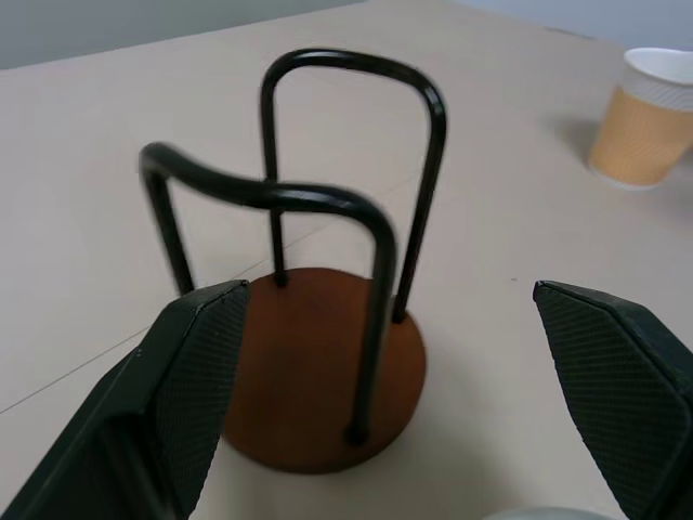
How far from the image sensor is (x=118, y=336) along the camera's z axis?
8.21 inches

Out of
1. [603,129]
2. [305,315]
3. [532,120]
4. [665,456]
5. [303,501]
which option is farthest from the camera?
[532,120]

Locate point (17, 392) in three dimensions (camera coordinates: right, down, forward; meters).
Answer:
(-0.143, 0.057, 0.185)

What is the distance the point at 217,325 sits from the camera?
0.082 m

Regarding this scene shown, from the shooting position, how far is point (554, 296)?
96 millimetres

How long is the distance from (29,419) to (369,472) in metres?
0.142

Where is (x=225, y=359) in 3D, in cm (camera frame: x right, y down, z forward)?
(-2.4, 2.0, 8.7)

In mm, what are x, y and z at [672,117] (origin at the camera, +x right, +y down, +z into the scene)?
(219, -97, 282)

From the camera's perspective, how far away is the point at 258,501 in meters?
0.156

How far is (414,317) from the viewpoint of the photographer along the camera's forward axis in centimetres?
22.1

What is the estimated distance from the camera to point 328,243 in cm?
26.2

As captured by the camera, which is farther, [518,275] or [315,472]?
[518,275]

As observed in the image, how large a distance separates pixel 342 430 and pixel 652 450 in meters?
0.123

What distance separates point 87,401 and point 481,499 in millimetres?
148

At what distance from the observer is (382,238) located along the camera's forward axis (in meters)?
0.091

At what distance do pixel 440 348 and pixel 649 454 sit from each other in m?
0.144

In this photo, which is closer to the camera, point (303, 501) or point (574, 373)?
point (574, 373)

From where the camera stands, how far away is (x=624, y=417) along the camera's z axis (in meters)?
0.071

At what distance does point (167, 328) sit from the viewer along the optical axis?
72mm

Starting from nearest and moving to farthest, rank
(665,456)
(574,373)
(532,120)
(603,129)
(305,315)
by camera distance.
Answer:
(665,456) < (574,373) < (305,315) < (603,129) < (532,120)

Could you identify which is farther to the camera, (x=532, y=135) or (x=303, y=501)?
(x=532, y=135)

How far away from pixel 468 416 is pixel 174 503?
144 mm

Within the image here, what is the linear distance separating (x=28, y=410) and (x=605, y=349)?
0.702 feet
